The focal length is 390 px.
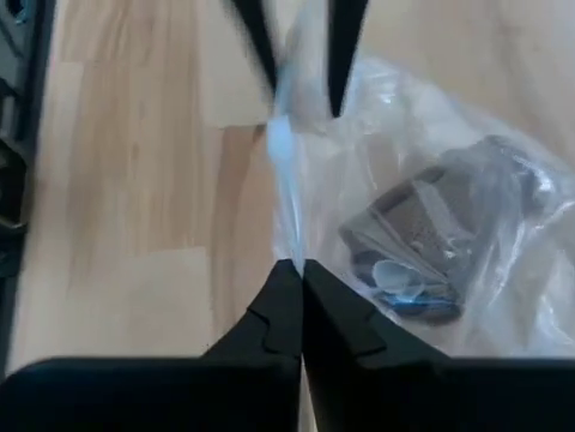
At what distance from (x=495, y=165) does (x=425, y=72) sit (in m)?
0.074

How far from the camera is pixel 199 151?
0.223 m

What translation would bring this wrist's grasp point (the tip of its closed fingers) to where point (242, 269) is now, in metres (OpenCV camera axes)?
(-0.027, 0.009, 0.089)

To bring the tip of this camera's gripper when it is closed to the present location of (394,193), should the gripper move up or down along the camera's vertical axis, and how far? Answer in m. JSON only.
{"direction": "up", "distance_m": 0.030}

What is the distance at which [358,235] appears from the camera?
0.207 metres

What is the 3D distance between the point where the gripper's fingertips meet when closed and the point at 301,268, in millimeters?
14

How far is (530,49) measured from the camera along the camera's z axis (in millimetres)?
263

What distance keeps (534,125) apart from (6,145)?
294 millimetres

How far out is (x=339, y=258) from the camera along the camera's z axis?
0.201 meters

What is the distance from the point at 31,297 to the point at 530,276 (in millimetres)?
251

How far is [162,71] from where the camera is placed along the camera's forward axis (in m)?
0.243

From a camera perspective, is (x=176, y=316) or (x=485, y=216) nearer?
(x=176, y=316)

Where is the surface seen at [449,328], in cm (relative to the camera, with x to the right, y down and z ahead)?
(7.8, 5.4, 19.1)

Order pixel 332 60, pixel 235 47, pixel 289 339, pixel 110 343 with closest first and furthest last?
pixel 289 339 < pixel 332 60 < pixel 110 343 < pixel 235 47

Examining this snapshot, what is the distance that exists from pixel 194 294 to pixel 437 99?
0.603 feet

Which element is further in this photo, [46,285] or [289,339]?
[46,285]

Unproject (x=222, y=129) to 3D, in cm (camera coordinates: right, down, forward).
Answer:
(-3.9, -5.1, 22.9)

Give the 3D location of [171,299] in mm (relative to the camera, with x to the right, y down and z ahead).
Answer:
(-58, 41, 191)

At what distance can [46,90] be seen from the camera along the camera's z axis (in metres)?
0.233

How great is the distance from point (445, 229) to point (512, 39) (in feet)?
0.500

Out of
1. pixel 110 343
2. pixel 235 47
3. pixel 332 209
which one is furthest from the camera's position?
pixel 235 47

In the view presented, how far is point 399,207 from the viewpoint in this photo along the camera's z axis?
215 millimetres

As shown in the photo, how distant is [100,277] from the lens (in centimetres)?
19.3

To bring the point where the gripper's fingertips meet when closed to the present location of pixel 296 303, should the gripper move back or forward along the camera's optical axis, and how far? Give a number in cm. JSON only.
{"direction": "back", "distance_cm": 3.2}

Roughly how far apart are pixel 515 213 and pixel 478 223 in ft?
0.071

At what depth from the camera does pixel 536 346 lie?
7.46 inches
